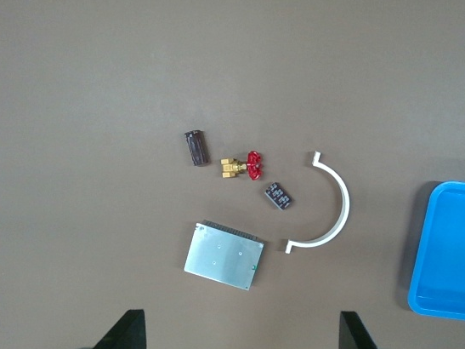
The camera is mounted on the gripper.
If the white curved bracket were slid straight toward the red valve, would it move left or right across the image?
left
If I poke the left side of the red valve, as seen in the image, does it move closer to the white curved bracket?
yes
